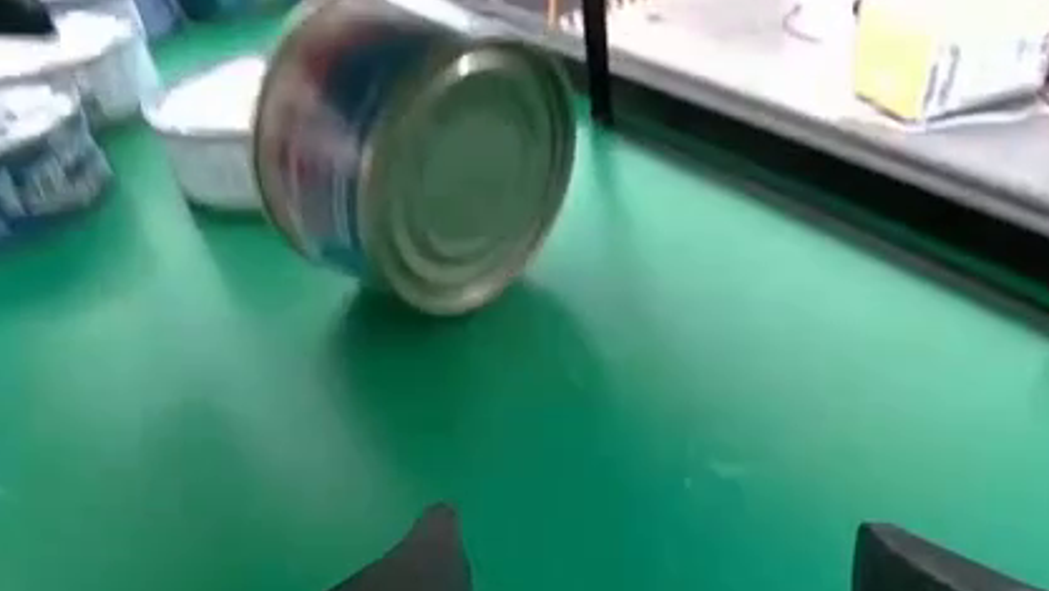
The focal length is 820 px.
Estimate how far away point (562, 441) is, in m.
0.21
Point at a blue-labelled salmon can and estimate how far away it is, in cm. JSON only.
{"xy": [413, 119], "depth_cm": 19.9}
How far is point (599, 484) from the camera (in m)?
0.20
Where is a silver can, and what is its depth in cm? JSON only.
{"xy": [199, 116], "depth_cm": 29.4}
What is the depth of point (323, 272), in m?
0.28
